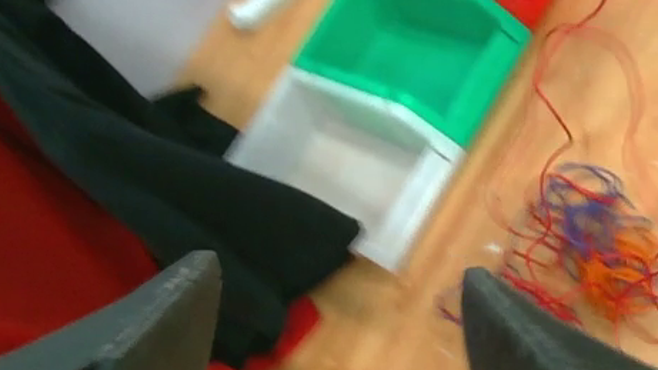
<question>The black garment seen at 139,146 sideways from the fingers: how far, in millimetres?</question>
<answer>Something like 96 mm left.</answer>
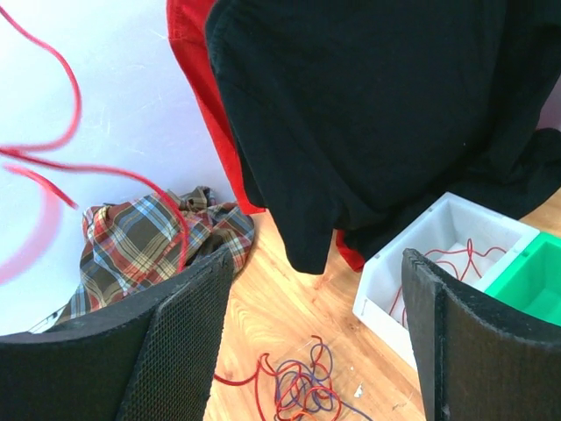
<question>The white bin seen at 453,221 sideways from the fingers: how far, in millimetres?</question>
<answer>Something like 157 mm right.</answer>
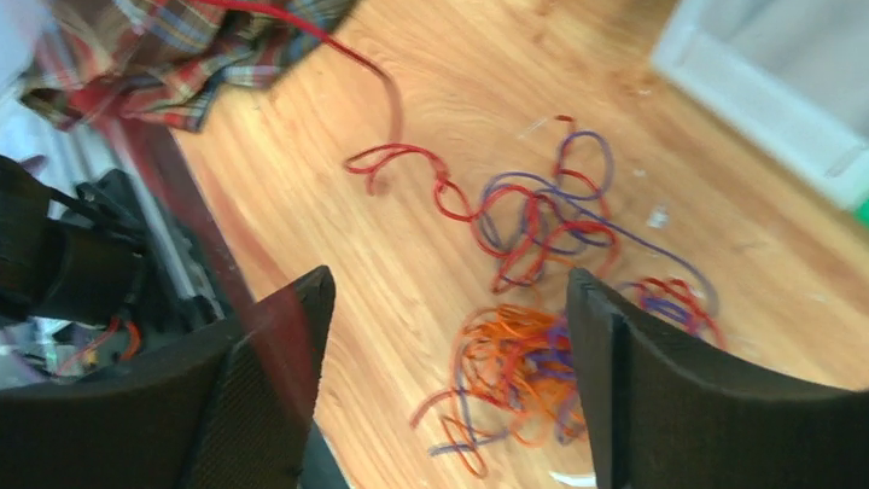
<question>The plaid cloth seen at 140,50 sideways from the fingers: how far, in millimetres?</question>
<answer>Something like 248 mm left.</answer>
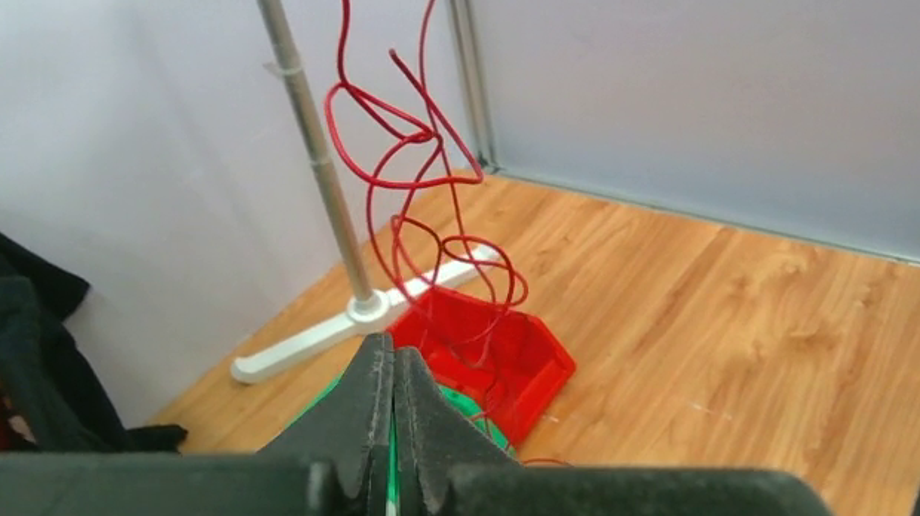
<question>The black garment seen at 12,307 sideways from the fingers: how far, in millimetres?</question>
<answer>Something like 195 mm left.</answer>
